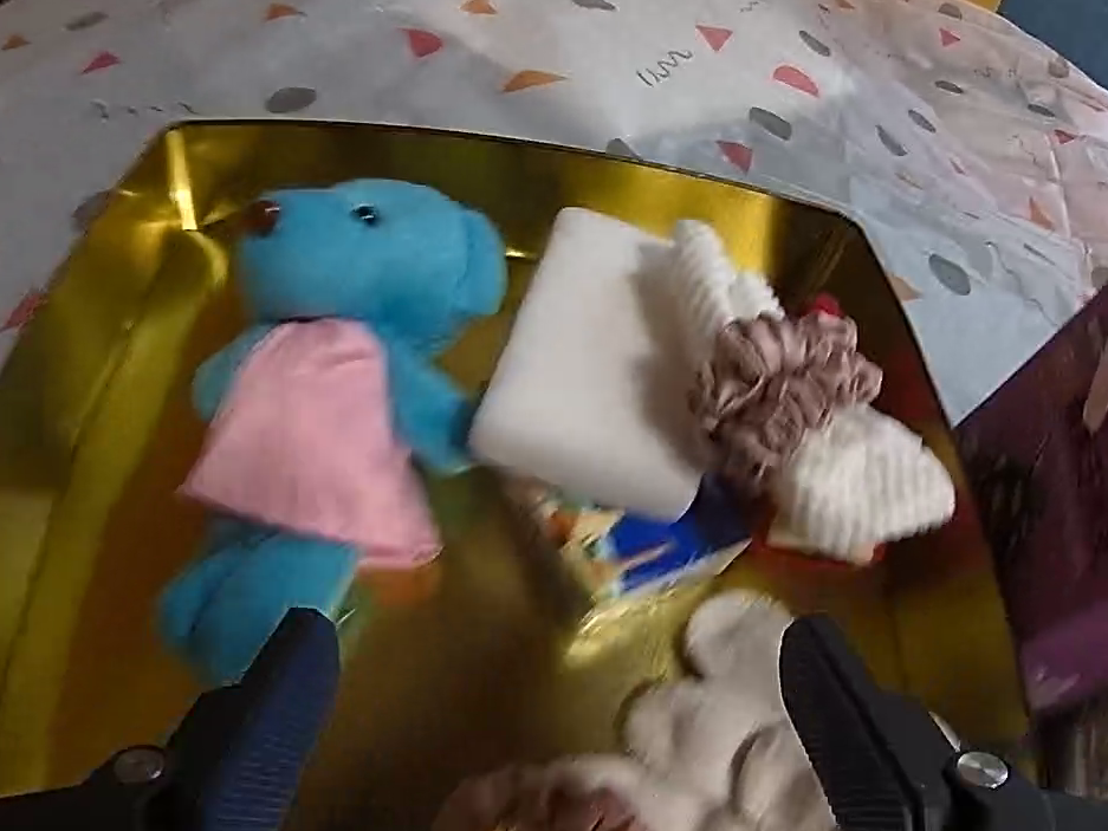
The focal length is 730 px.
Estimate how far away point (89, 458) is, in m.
0.20
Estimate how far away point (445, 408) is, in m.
0.19
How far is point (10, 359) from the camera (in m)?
0.15
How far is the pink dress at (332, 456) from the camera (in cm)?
18.9
